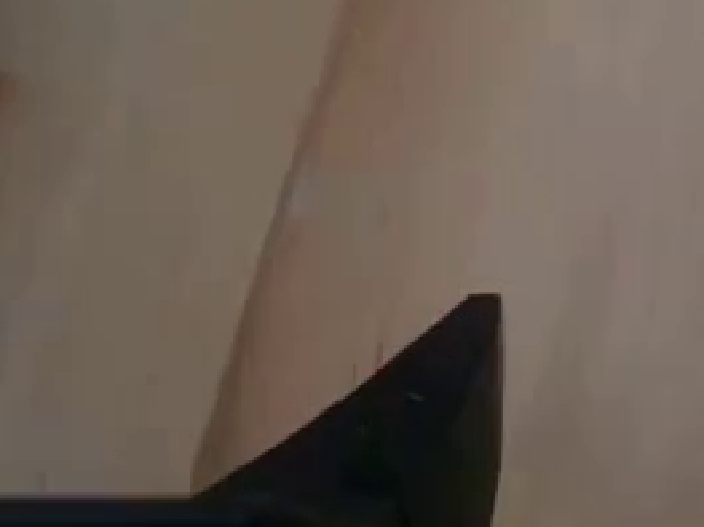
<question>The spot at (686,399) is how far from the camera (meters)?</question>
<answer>0.175 meters</answer>
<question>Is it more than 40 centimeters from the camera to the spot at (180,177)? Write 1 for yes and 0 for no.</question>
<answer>0</answer>
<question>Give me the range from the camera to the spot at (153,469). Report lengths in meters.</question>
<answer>0.191 meters</answer>
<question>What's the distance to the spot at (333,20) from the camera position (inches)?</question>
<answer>8.1 inches</answer>
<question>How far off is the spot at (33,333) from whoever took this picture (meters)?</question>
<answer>0.200 meters</answer>
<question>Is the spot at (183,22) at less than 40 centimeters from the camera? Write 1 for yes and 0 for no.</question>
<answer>1</answer>
